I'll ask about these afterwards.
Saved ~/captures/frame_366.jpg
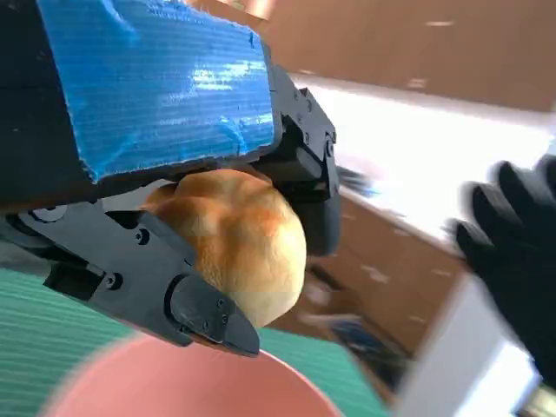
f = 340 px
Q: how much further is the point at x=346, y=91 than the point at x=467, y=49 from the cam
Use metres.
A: roughly 0.77 meters
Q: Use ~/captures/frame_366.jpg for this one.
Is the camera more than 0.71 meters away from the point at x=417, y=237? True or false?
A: true
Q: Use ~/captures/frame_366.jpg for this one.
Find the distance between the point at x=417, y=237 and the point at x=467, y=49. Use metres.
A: roughly 0.97 meters
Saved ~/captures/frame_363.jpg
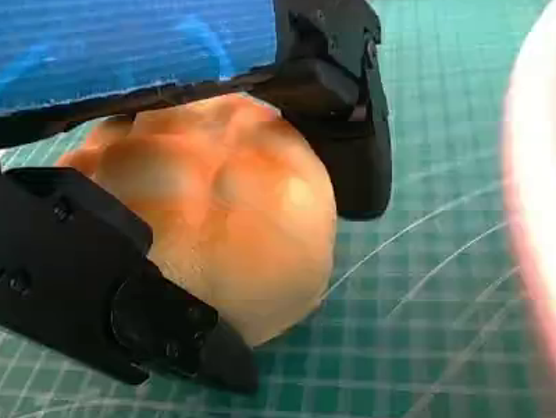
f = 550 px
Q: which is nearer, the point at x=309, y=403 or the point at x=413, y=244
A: the point at x=309, y=403
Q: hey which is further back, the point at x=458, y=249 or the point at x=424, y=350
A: the point at x=458, y=249
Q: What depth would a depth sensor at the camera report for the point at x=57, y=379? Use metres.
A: roughly 0.17 meters
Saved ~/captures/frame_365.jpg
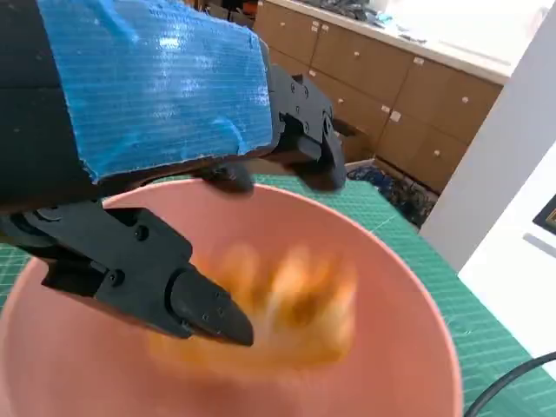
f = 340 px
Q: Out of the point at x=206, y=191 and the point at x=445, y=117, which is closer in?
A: the point at x=206, y=191
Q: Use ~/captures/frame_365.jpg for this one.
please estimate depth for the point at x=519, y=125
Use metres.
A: roughly 0.71 meters
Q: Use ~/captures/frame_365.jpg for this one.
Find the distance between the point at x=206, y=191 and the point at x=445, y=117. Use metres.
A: roughly 1.53 meters
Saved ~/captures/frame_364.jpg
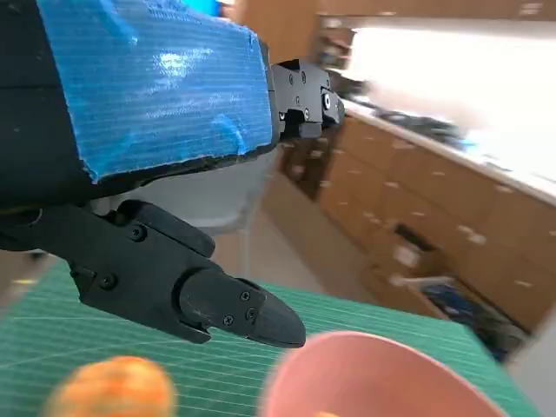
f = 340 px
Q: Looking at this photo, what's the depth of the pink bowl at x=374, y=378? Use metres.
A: roughly 0.28 meters
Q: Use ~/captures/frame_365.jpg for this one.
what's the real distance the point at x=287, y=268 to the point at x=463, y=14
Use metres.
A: roughly 2.01 meters
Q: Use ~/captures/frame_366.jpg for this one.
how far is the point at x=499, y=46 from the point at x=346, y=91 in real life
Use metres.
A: roughly 1.04 meters
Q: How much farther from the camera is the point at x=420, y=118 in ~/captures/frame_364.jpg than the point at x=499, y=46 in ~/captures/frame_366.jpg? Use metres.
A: 0.70 meters
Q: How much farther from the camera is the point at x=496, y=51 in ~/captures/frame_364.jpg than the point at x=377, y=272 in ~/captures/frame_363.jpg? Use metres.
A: 1.74 meters
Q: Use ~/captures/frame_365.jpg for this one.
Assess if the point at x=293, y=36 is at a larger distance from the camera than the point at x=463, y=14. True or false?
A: true
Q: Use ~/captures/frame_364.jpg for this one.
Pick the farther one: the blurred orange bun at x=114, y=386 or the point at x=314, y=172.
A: the point at x=314, y=172
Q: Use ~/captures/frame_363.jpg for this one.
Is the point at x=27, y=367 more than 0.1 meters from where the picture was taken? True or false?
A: true
